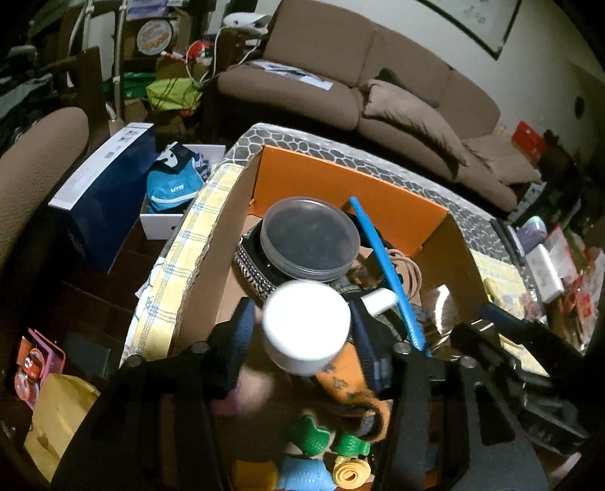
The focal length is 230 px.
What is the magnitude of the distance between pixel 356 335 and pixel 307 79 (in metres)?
1.06

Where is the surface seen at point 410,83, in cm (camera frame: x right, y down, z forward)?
(69.8, -101.8, 110.3)

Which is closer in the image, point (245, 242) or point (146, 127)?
point (245, 242)

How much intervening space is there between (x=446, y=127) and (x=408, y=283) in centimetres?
99.5

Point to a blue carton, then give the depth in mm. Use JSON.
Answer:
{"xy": [110, 196], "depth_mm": 461}

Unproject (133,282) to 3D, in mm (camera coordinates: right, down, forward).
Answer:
(-477, 112, 536)

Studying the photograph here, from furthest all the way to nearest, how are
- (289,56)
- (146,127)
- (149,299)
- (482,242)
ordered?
1. (289,56)
2. (146,127)
3. (482,242)
4. (149,299)

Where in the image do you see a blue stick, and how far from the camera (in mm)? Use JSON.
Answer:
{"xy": [382, 264], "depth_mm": 204}

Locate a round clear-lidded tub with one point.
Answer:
(310,238)

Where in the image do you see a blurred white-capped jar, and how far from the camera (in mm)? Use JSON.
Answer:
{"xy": [306, 325], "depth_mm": 93}

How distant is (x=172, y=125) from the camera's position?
37.18 inches

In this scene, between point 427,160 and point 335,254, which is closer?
point 335,254

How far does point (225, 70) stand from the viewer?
0.73m

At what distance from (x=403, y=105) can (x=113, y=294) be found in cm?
121.2

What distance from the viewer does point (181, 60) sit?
2.353ft

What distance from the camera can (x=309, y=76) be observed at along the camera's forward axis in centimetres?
90.2

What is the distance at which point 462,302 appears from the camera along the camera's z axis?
0.20 meters

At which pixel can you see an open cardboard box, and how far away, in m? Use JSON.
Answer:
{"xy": [340, 181], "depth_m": 0.234}

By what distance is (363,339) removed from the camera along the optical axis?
0.08 metres

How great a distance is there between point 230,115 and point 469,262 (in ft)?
3.34

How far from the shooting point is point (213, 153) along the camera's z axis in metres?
0.84

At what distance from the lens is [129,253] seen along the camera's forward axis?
57.9 cm

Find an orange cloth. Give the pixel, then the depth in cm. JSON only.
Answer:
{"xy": [348, 382], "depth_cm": 14.9}
